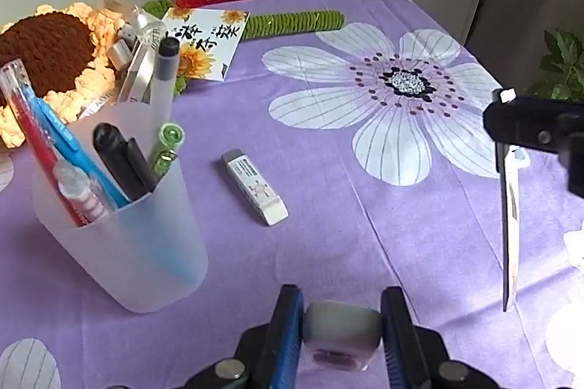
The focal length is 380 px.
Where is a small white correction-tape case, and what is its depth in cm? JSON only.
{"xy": [339, 333], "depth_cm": 10.5}
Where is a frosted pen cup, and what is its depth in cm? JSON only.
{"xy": [145, 251], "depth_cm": 15.7}
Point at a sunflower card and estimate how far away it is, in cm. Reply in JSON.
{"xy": [207, 34], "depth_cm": 32.1}
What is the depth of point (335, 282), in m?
0.224
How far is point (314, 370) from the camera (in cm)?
19.1
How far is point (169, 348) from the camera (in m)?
0.185
